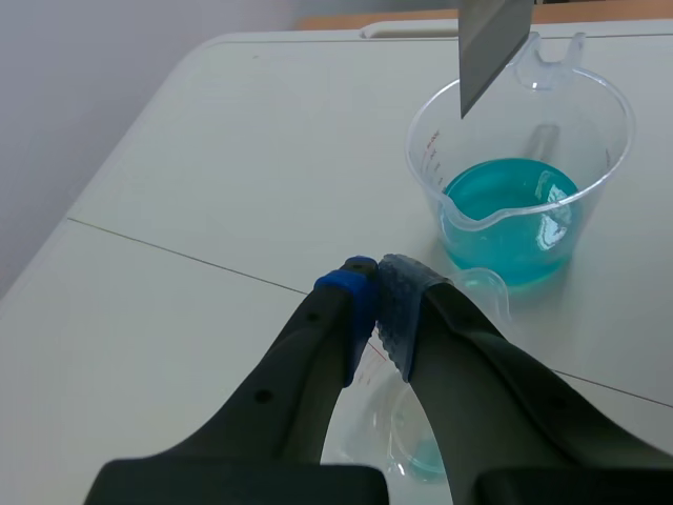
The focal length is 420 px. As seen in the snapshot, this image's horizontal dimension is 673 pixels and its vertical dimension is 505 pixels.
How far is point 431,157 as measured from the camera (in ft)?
0.776

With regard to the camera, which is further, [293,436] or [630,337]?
[630,337]

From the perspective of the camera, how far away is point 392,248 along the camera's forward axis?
0.278 m

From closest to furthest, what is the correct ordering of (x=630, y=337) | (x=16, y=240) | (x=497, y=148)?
(x=630, y=337) < (x=497, y=148) < (x=16, y=240)

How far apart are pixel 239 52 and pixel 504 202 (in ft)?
1.182

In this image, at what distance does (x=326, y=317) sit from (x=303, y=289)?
0.633 feet

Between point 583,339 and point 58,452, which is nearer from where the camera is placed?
point 583,339

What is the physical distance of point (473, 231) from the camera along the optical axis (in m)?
0.212

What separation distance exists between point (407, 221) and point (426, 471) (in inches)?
6.07

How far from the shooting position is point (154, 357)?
11.75 inches

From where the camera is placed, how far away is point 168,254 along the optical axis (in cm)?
34.2

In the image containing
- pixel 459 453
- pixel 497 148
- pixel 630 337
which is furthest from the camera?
pixel 497 148

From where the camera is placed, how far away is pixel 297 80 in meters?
0.402

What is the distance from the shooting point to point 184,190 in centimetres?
37.4

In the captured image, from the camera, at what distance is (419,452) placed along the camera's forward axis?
0.214 metres

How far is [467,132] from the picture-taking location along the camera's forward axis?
0.242 metres

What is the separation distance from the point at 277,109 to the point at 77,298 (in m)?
0.244

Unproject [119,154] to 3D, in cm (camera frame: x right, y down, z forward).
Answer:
(-23.5, -11.3, 43.7)

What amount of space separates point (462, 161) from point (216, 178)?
21.8 cm

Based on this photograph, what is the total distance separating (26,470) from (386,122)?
0.369 metres

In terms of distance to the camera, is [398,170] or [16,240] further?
[16,240]

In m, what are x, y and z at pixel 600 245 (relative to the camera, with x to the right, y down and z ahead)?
(0.150, -0.008, 0.235)

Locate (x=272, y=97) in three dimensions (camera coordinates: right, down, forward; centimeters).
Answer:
(-6.5, -15.8, 40.1)
